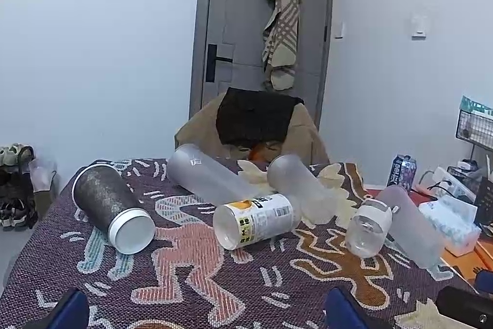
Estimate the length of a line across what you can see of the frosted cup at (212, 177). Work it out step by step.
Actual size ≈ 7.0 cm
Edges: (199, 197), (221, 164)
Size in pixels = sqrt((221 - 199)^2 + (197 - 164)^2) = 40 px
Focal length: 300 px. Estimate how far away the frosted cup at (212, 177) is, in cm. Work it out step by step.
Depth = focal length * actual size / size in pixels = 300 * 7.0 / 40 = 52.5 cm
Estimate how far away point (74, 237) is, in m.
0.394
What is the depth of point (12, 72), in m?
1.461
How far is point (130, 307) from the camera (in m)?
0.299
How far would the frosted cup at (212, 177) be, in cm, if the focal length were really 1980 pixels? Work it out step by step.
Depth = focal length * actual size / size in pixels = 1980 * 7.0 / 40 = 346.5 cm
